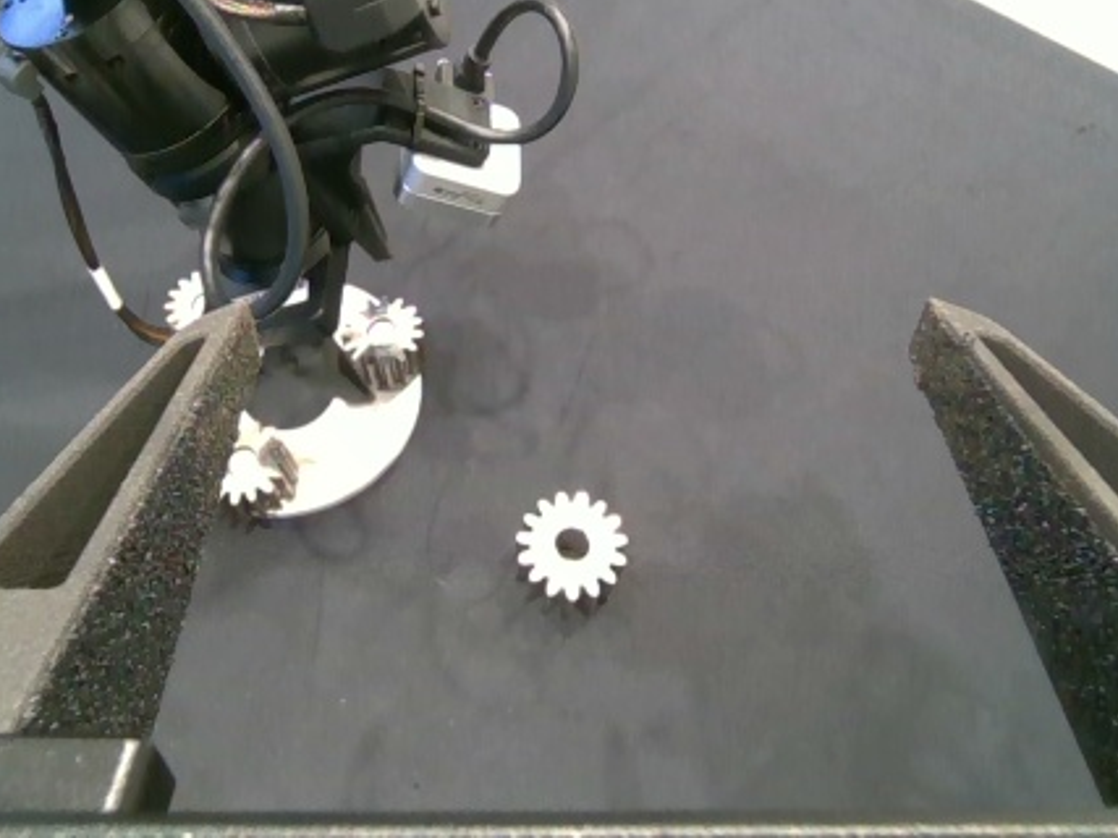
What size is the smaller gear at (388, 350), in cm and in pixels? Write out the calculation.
True span ≈ 4.7 cm
Edge pixels: (366, 307), (405, 384)
Apparent span = sqrt((405 - 366)^2 + (384 - 307)^2) = 86 px
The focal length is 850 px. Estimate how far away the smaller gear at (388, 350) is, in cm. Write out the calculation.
Distance from the camera = focal length * true span / apparent span = 850 * 4.7 / 86 = 46.5 cm
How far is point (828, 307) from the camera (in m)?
0.48
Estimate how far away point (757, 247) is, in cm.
49.8
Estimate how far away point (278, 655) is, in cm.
38.7
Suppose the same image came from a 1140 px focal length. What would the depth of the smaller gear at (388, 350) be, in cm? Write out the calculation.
Distance from the camera = focal length * true span / apparent span = 1140 * 4.7 / 86 = 62.3 cm
